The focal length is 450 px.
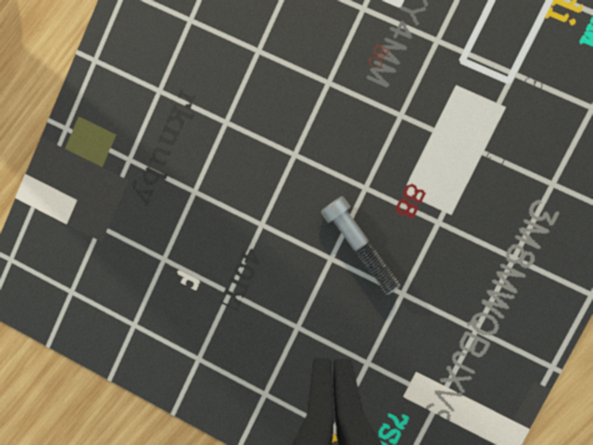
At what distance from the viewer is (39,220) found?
0.227m

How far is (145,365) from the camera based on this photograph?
22.3 centimetres

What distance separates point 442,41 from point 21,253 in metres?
0.226

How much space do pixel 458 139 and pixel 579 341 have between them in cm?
10.4

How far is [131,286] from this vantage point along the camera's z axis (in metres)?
0.222

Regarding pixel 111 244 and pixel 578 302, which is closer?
pixel 578 302

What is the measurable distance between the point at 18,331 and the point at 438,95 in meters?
0.236

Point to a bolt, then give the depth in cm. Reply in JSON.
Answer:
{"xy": [359, 243], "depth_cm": 19.8}

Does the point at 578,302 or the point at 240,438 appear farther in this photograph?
the point at 240,438

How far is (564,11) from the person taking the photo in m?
0.195

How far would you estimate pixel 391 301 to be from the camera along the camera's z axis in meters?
0.208

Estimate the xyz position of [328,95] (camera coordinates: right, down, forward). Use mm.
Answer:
(15, -58, 208)

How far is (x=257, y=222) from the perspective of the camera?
21.4 centimetres

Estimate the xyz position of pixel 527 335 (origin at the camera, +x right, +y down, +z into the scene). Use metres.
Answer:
(0.103, 0.050, 0.201)

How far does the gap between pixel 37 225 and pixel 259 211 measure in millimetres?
113

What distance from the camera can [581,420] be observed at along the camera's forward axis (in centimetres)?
20.1

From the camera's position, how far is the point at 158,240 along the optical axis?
0.220m

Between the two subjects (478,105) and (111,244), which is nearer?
(478,105)
